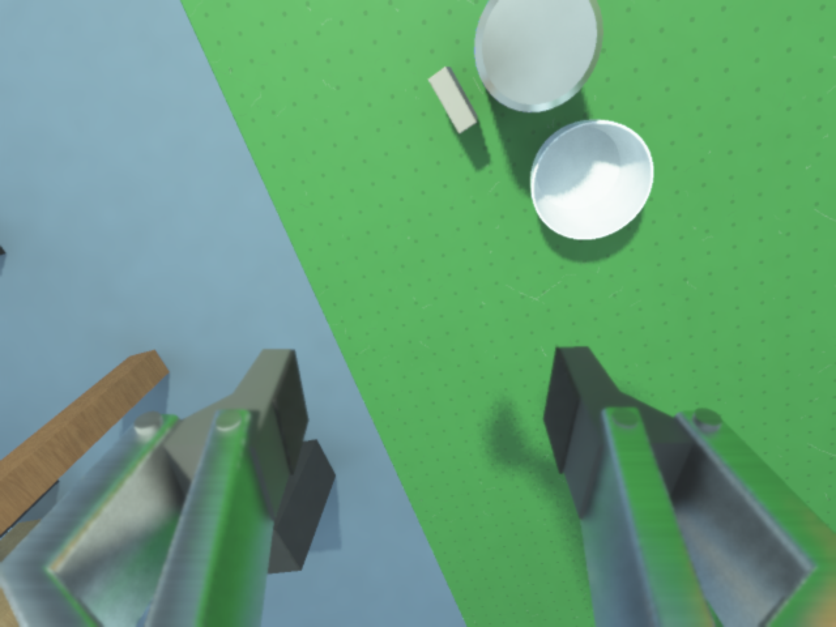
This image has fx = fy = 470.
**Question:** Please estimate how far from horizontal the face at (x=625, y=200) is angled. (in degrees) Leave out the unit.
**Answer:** 83

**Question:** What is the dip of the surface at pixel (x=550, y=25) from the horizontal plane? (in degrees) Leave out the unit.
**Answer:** 0

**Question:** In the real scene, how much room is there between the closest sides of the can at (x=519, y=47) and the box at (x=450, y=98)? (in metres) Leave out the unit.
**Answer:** 0.016

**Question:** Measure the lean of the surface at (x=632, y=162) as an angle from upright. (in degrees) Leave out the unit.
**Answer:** 9

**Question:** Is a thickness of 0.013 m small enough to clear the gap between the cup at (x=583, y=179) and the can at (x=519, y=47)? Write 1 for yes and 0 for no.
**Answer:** 1

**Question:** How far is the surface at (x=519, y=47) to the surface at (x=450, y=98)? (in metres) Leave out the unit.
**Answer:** 0.081

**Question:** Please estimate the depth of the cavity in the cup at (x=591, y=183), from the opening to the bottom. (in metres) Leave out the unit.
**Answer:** 0.054

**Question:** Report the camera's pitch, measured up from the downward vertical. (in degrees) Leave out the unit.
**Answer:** 28

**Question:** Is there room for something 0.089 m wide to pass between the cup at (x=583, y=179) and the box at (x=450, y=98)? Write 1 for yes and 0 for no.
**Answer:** 0

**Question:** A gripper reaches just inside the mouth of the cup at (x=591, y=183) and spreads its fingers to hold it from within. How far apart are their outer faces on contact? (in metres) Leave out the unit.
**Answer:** 0.079

